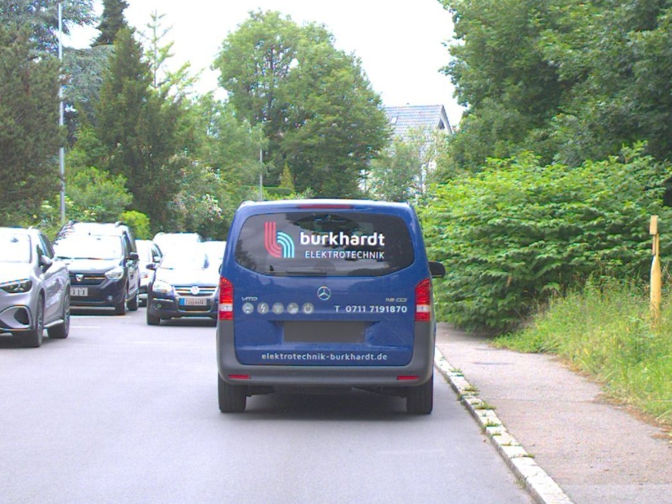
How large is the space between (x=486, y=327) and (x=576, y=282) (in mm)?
2940

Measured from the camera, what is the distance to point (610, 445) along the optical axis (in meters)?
16.1

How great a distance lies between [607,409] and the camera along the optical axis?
1973 cm

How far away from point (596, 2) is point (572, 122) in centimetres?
248

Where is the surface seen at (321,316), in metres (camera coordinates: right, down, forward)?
(-0.12, 0.53, 18.01)

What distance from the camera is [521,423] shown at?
17873 mm

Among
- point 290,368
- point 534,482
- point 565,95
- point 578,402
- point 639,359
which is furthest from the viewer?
point 565,95

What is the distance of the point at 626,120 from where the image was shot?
37706mm

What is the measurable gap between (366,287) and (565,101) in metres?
27.8

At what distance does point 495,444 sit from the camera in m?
16.6

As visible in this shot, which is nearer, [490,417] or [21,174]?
[490,417]

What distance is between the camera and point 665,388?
2021 cm

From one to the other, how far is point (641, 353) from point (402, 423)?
4.97 metres

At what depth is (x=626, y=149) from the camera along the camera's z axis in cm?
3949

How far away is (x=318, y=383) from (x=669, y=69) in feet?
59.7

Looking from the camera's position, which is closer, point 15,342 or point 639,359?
point 639,359

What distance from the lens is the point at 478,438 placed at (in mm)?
17322

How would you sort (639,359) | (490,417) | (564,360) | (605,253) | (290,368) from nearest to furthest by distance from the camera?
(290,368) → (490,417) → (639,359) → (564,360) → (605,253)

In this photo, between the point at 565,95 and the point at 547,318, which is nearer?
the point at 547,318

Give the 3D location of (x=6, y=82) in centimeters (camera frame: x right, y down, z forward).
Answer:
(-681, -348, 4589)

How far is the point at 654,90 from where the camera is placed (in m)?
35.8

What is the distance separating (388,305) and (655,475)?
14.8 ft

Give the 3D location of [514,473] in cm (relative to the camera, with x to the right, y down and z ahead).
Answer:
(118, 145, 1465)
